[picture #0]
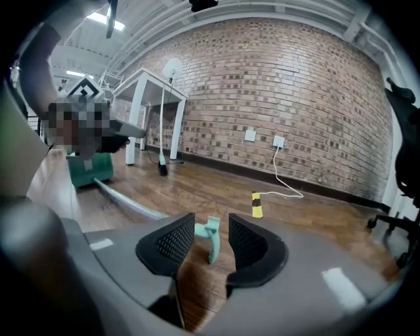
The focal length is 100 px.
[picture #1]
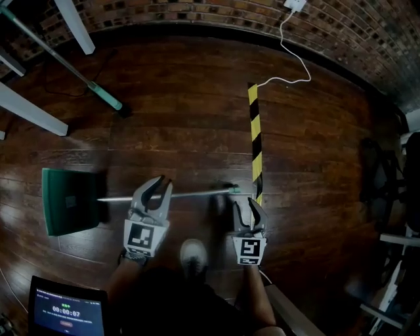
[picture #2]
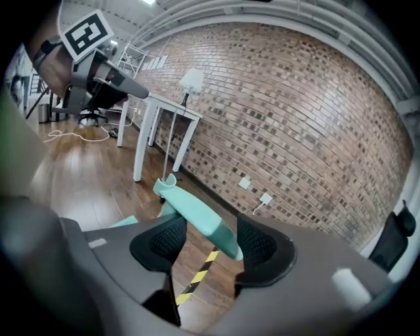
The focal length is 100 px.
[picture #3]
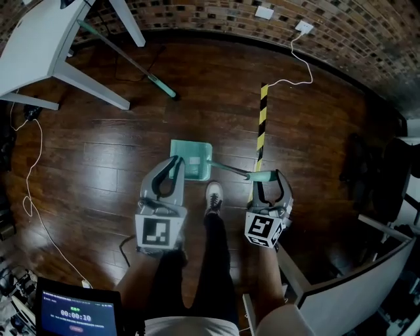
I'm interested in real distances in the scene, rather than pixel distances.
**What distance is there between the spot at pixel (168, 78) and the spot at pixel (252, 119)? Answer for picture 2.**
About 58.1 inches.

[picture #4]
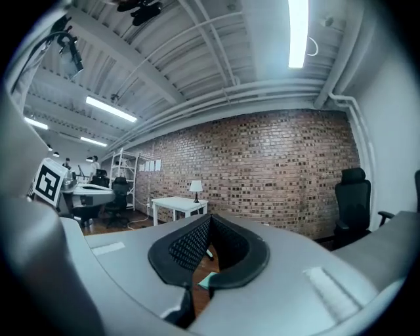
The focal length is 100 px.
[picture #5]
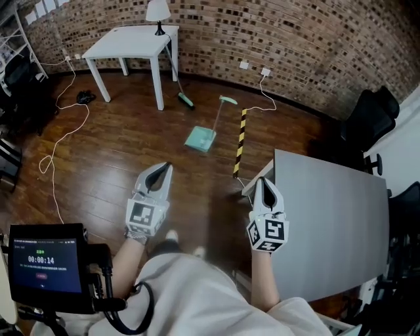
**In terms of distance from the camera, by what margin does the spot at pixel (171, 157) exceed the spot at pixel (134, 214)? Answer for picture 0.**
The spot at pixel (171, 157) is 33.3 inches farther back.

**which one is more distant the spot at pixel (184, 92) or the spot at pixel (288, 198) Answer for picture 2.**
The spot at pixel (184, 92) sits farther back.

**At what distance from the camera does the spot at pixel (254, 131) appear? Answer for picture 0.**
It's about 32.0 inches away.

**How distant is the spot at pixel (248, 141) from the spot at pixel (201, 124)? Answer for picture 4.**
Estimated: 43.3 inches.

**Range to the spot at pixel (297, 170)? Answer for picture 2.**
Around 27.3 inches.

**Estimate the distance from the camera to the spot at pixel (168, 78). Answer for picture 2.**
That's 46.8 inches.

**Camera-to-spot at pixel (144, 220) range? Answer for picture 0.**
That's 9.1 inches.

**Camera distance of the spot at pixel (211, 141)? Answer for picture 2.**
The camera is 40.4 inches from the spot at pixel (211, 141).

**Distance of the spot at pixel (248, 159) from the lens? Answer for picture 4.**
62.7 inches from the camera.

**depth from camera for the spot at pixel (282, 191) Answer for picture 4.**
Maybe 50.9 inches.

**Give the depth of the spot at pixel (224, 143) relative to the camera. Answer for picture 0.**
It's about 36.7 inches away.

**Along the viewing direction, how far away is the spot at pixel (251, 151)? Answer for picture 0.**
Its depth is about 33.3 inches.

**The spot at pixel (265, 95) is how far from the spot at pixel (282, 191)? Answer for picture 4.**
Best guess: 69.2 inches.

